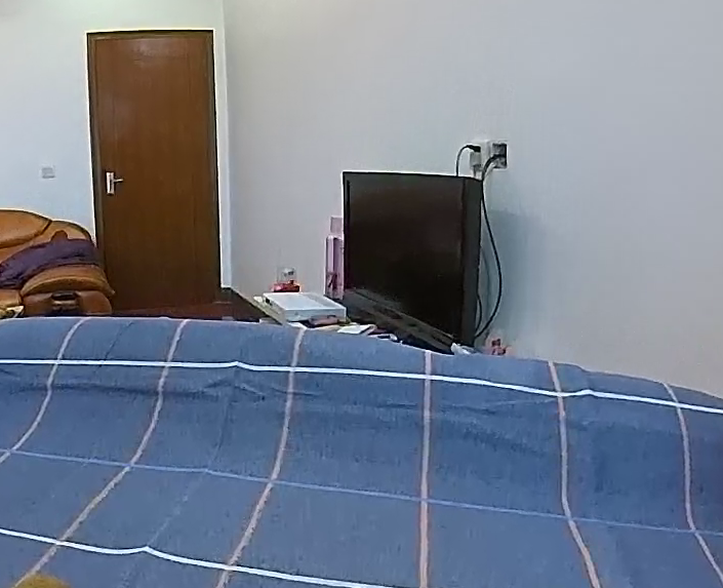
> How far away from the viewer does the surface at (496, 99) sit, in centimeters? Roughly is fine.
170
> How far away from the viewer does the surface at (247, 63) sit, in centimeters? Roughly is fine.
385
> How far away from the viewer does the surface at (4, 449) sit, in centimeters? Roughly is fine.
36
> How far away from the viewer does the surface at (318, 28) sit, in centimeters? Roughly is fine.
278
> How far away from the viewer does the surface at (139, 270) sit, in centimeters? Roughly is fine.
430
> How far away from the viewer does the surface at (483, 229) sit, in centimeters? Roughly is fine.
175
